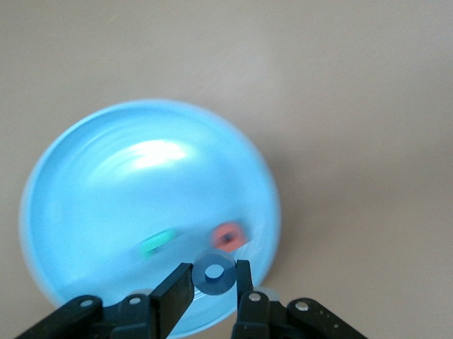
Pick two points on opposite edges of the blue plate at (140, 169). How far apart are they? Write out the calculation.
Real size: about 20.3 cm
Edges: (20, 217), (273, 182)
Size in the image = sqrt((273 - 20)^2 + (217 - 182)^2) = 255 px
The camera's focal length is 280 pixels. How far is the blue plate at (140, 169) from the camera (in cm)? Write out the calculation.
Depth = focal length * real size / size in the image = 280 * 20.3 / 255 = 22.3 cm
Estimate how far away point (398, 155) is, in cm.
25.5
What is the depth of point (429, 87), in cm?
24.9
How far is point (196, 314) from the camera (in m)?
0.24
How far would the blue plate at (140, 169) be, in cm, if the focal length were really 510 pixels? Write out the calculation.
Depth = focal length * real size / size in the image = 510 * 20.3 / 255 = 40.6 cm
